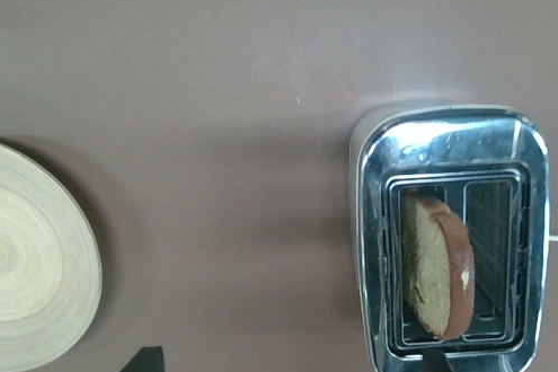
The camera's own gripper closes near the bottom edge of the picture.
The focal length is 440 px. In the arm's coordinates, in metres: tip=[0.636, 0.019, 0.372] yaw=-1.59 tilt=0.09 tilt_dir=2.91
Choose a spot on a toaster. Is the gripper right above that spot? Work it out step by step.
Toaster: at (477, 157)
Where the gripper would land: (320, 186)
Error right in the image ~ 0.126 m
Error up in the image ~ 0.054 m
Image right, in the arm's axes = (cos(yaw), sin(yaw)) = (cos(-1.59), sin(-1.59)) = (-0.019, -1.000)
Image up, in the arm's axes = (-sin(yaw), cos(yaw)) = (1.000, -0.019)
Move = error right * image right + error up * image up = 0.126 * (-0.019, -1.000) + 0.054 * (1.000, -0.019) = (0.052, -0.127) m
Target = tip + move = (0.636, 0.019) + (0.052, -0.127) = (0.688, -0.108) m
Distance to move = sqrt(0.052**2 + (-0.127)**2) = 0.137 m
Lined up (within 0.02 m)? 0.137 >= 0.02, so no
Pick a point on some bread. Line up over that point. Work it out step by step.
Bread: at (437, 253)
Where the gripper would land: (320, 186)
Error right in the image ~ 0.092 m
Error up in the image ~ -0.013 m
Image right, in the arm's axes = (cos(yaw), sin(yaw)) = (cos(-1.59), sin(-1.59)) = (-0.019, -1.000)
Image up, in the arm's axes = (-sin(yaw), cos(yaw)) = (1.000, -0.019)
Move = error right * image right + error up * image up = 0.092 * (-0.019, -1.000) + (-0.013) * (1.000, -0.019) = (-0.015, -0.092) m
Target = tip + move = (0.636, 0.019) + (-0.015, -0.092) = (0.621, -0.073) m
Distance to move = sqrt((-0.015)**2 + (-0.092)**2) = 0.093 m
Lined up to begin with (within 0.02 m)? 0.093 >= 0.02, so no
